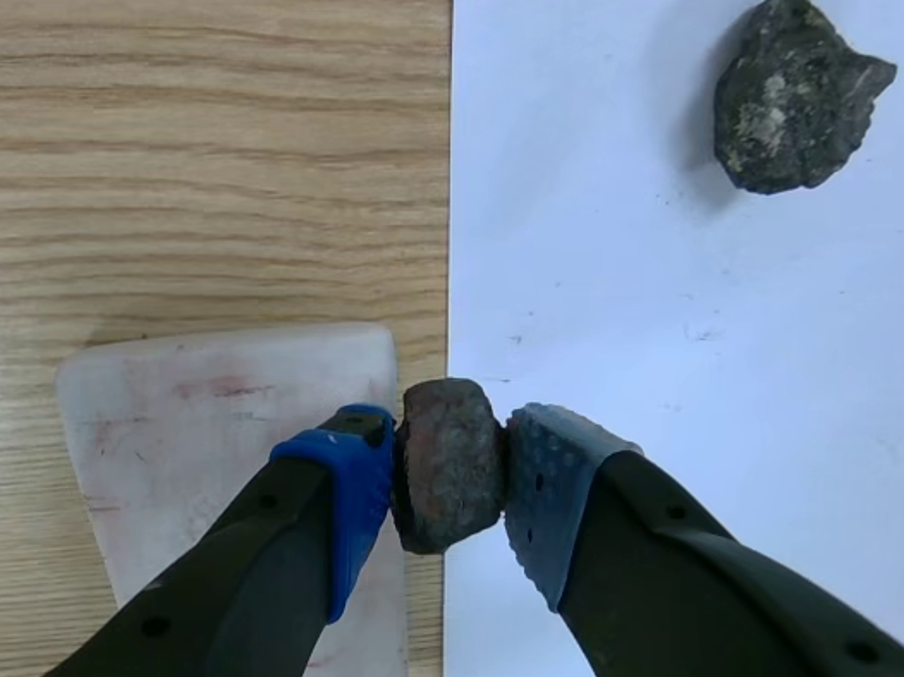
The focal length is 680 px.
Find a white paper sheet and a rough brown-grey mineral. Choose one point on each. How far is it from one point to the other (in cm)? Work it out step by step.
White paper sheet: at (732, 327), depth ~ 14.2 cm
Rough brown-grey mineral: at (798, 93), depth ~ 10.7 cm
Offset across the image ~ 3.3 cm
Depth offset = 14.2 - 10.7 = 3.5 cm
Total distance = sqrt(offset across the image**2 + depth offset**2) = sqrt(3.3**2 + 3.5**2) = 4.8 cm
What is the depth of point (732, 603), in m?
0.081
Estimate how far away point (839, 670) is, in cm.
6.8
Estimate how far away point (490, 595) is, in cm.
16.8
